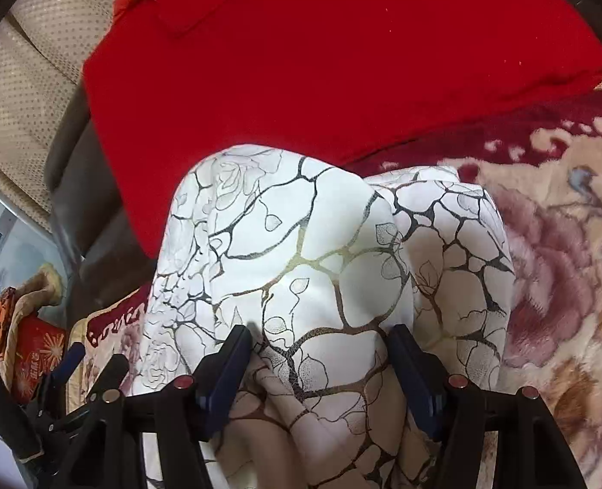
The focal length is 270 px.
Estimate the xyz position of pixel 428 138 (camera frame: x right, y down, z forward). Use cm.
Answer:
(12.8, -11.0, 23.5)

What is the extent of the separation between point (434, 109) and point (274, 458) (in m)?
0.31

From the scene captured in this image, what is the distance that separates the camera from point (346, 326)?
9.7cm

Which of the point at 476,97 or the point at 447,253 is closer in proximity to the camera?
the point at 447,253

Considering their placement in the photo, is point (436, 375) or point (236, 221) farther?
point (236, 221)

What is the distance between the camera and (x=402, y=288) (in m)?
0.10

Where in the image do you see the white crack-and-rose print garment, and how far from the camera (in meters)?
[304, 265], 0.110 meters

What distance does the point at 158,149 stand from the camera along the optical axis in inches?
14.16

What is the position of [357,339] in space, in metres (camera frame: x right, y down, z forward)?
(0.021, 0.036, 0.095)

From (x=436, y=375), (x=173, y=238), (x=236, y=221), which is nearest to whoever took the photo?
(x=436, y=375)

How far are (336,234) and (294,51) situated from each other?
285 millimetres

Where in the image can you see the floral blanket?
(579, 265)

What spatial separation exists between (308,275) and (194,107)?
1.141 feet

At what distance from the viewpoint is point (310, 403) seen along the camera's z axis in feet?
0.28

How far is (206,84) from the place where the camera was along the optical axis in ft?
1.03

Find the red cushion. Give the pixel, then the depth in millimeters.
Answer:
(333,41), 250 millimeters

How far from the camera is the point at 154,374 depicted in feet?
0.41

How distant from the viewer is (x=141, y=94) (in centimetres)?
33.6

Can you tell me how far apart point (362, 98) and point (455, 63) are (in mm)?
120

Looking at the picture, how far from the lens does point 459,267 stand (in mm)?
102
